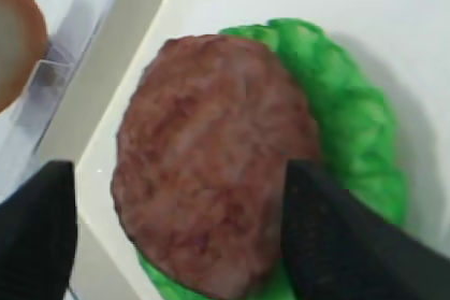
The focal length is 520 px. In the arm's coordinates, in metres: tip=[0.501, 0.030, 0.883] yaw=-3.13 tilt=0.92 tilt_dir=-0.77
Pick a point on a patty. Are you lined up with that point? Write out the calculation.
Patty: pixel (216, 119)
Going straight down, the gripper lands at: (353, 198)
Gap right in the image ≈ -0.024 m
Gap up in the image ≈ 0.025 m
Image right, in the arm's axes = (cos(yaw), sin(yaw)) = (cos(-3.13), sin(-3.13)) = (-1.000, -0.012)
Image up, in the arm's axes = (-sin(yaw), cos(yaw)) = (0.012, -1.000)
Move = gap right · image right + gap up · image up = -0.024 · (-1.000, -0.012) + 0.025 · (0.012, -1.000) = (0.024, -0.025) m
Target = tip + move = (0.501, 0.030) + (0.024, -0.025) = (0.525, 0.005) m
Length of the move = √(0.024² + (-0.025)²) = 0.035 m
Lined up (within 0.02 m)? 0.035 ≥ 0.02, so no
